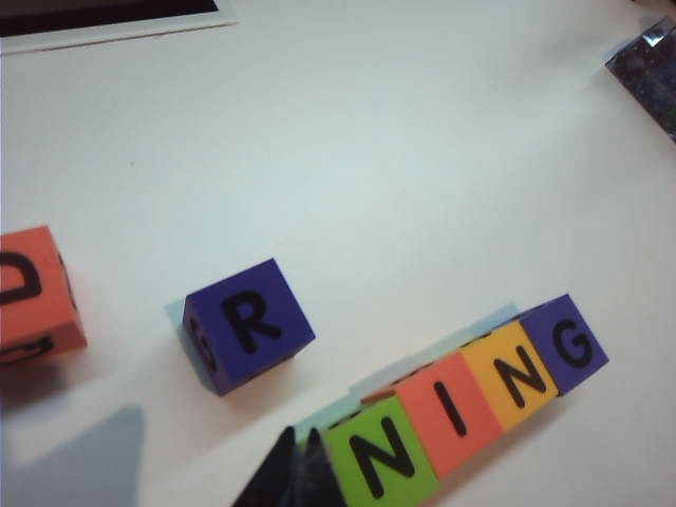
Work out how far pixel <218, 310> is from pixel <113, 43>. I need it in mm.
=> 223 mm
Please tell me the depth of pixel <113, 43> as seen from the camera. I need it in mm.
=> 338 mm
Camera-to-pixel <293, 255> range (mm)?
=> 324 mm
